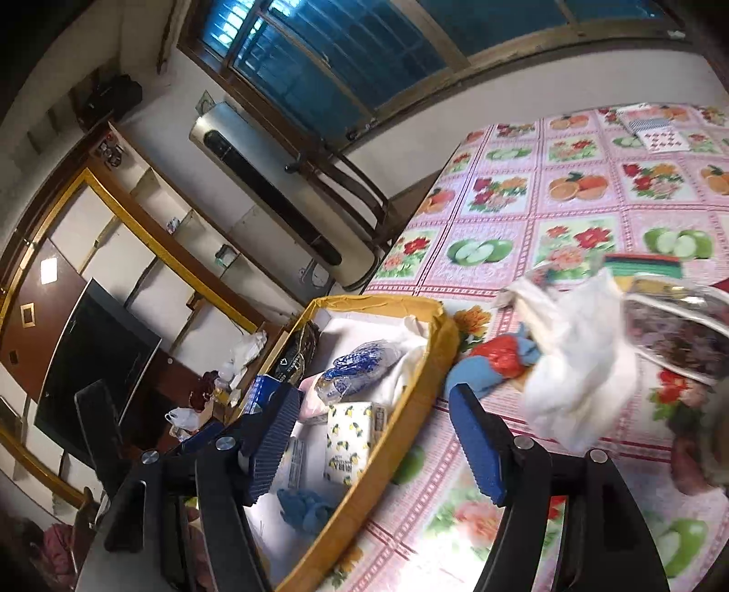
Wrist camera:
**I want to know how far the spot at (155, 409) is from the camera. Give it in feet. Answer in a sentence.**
I'd say 4.6 ft.

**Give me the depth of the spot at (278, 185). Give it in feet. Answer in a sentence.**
That's 5.2 ft.

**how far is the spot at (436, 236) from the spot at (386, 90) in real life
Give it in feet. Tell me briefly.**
Estimated: 4.5 ft.

